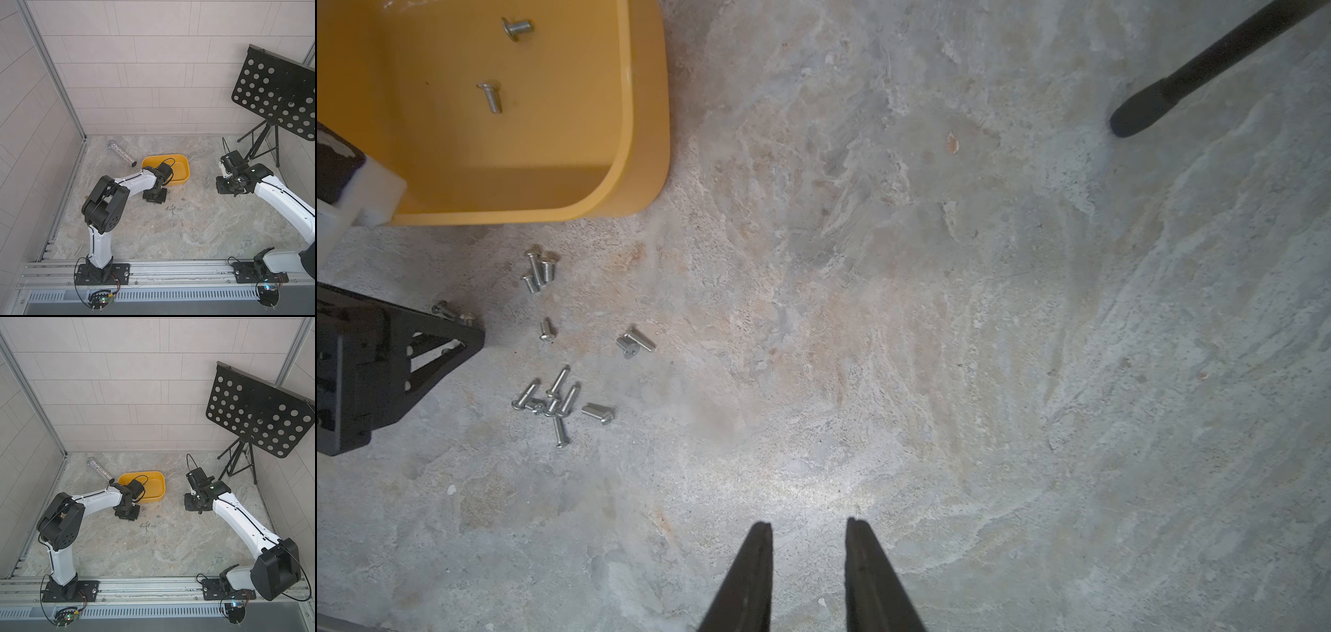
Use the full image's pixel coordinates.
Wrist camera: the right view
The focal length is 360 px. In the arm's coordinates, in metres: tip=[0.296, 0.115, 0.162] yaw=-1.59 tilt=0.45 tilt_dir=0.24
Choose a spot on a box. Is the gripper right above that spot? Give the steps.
Box: at (640, 120)
Spot straight below the gripper: (838, 406)
Offset right in the image ≈ -0.101 m
Offset up in the image ≈ 0.151 m
Image right, in the arm's axes = (cos(yaw), sin(yaw)) = (cos(-1.59), sin(-1.59)) = (-0.019, -1.000)
Image up, in the arm's axes = (-sin(yaw), cos(yaw)) = (1.000, -0.019)
Move = offset right · image right + offset up · image up = -0.101 · (-0.019, -1.000) + 0.151 · (1.000, -0.019) = (0.153, 0.098) m
New position = tip + move = (0.296, 0.115) + (0.153, 0.098) = (0.449, 0.213) m
Distance to move = √(0.153² + 0.098²) = 0.182 m
Lined up (within 0.02 m)? 0.182 ≥ 0.02, so no
